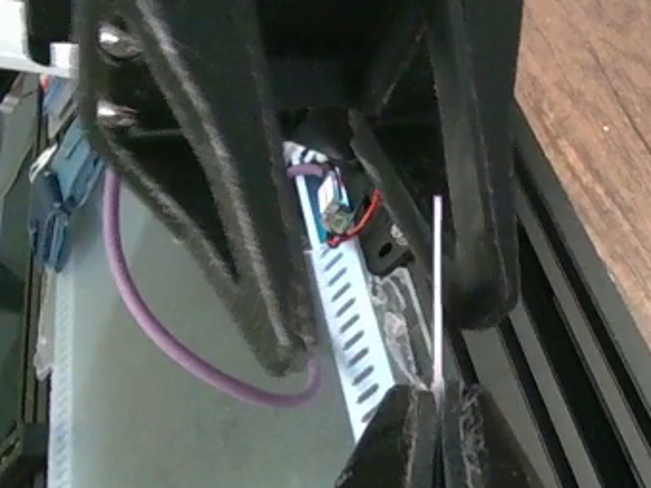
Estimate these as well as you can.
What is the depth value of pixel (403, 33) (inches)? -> 6.2 inches
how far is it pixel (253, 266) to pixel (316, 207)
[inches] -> 15.3 inches
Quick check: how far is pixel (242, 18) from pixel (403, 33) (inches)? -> 2.0 inches
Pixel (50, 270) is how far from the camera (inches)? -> 33.1 inches
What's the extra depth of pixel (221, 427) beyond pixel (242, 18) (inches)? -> 16.0 inches
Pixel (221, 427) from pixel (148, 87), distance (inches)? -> 16.1 inches
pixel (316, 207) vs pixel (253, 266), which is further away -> pixel (316, 207)
